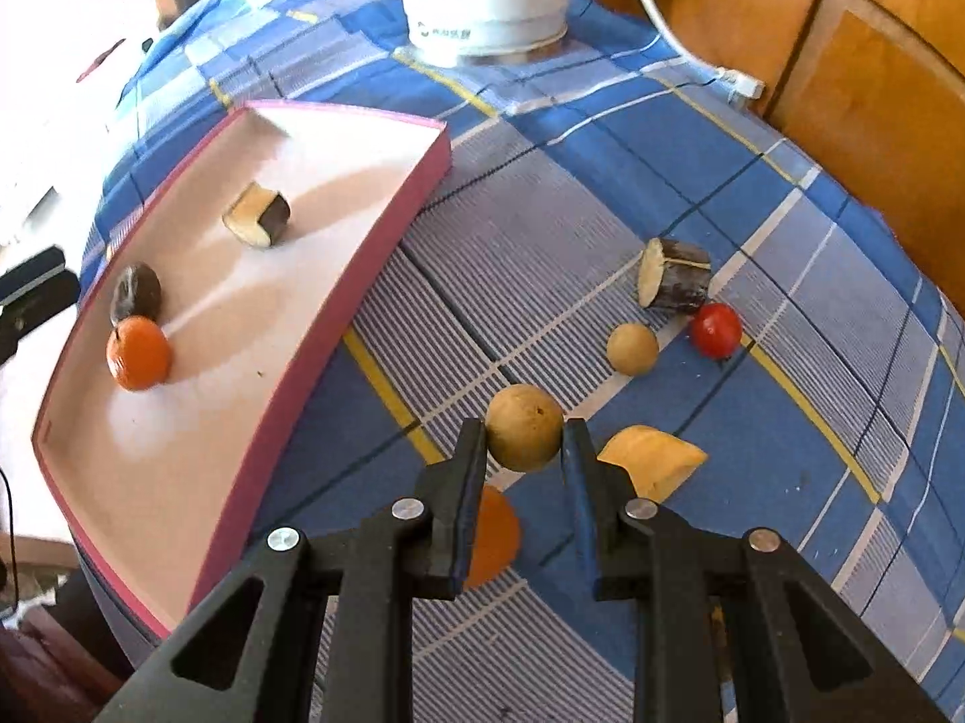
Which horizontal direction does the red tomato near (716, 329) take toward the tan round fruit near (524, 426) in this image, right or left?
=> left
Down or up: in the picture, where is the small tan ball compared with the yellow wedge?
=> up
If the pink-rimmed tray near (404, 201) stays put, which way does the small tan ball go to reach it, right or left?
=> left
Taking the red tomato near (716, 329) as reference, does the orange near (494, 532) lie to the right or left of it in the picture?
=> left
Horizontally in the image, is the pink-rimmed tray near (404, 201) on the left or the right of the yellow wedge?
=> left
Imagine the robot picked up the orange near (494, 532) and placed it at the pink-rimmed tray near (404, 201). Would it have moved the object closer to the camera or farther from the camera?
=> farther
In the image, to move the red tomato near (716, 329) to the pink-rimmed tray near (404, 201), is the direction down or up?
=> up
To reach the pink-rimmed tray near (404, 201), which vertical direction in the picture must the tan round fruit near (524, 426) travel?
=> up
